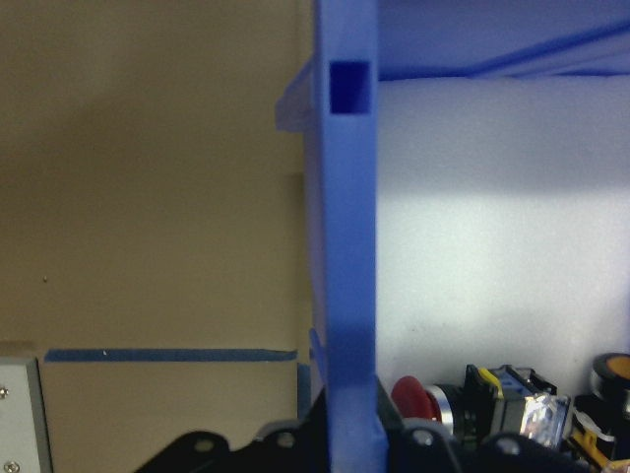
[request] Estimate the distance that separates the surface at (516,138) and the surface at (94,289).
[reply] About 29.7 cm
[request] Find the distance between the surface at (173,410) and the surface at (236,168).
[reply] About 18.4 cm
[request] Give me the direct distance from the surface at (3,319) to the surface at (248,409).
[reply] About 18.3 cm
